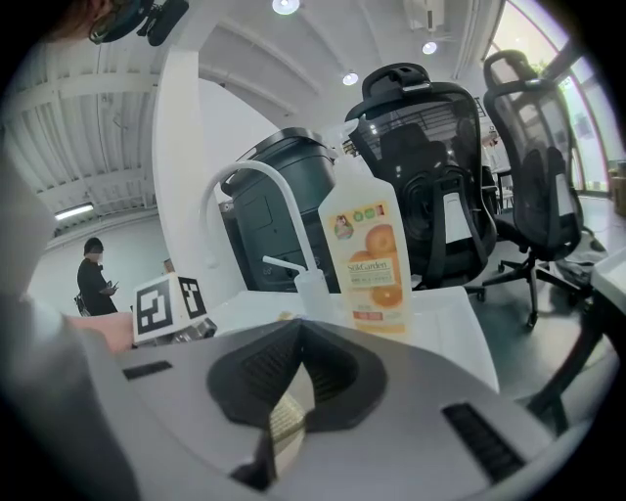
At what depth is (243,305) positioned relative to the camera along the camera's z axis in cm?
47.7

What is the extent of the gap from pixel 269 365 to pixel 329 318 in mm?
211

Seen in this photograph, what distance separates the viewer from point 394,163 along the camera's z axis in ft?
1.422

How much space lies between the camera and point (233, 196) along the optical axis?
65.1 cm

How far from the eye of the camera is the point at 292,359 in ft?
0.295

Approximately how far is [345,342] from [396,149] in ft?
1.948

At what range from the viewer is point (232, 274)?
612 millimetres

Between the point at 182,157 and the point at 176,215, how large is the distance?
277 millimetres

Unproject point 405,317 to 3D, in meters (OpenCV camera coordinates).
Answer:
(0.129, 0.089, 0.161)

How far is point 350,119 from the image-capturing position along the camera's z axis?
38.9 centimetres

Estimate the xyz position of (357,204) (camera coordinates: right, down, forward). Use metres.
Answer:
(0.057, -0.051, 0.157)

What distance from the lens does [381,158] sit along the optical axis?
43.6 cm

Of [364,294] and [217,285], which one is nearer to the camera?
[364,294]

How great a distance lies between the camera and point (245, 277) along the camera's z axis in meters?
0.733

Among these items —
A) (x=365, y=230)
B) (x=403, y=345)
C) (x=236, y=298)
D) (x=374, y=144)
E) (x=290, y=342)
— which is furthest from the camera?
(x=236, y=298)

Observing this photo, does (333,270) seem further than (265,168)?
Yes

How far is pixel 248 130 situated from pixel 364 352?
287.0 cm
